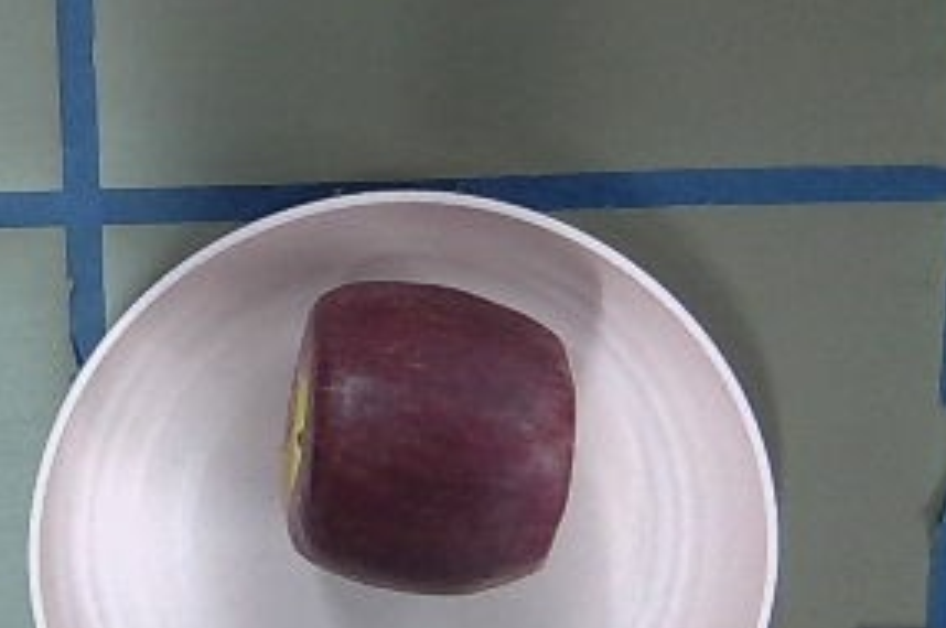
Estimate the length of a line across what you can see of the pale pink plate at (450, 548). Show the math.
True size ≈ 19.7 cm
Endpoints: (31, 548), (775, 548)
Size in pixels = 775 − 31 = 744 px
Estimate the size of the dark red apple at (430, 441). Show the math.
True size ≈ 7.2 cm
Endpoints: (415, 591), (446, 288)
Size in pixels = √((446 − 415)² + (591 − 288)²) = 305 px
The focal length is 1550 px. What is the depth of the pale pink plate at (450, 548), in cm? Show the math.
Distance from the camera = focal length × true size ÷ size in pixels = 1550 × 19.7 ÷ 744 = 41.0 cm
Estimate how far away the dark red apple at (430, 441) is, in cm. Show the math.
Distance from the camera = focal length × true size ÷ size in pixels = 1550 × 7.2 ÷ 305 = 36.6 cm
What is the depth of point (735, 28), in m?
0.411
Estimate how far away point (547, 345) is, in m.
0.369
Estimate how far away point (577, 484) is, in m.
0.430
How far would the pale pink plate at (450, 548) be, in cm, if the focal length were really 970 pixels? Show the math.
Distance from the camera = focal length × true size ÷ size in pixels = 970 × 19.7 ÷ 744 = 25.7 cm
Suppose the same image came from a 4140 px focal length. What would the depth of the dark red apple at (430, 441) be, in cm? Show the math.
Distance from the camera = focal length × true size ÷ size in pixels = 4140 × 7.2 ÷ 305 = 97.7 cm
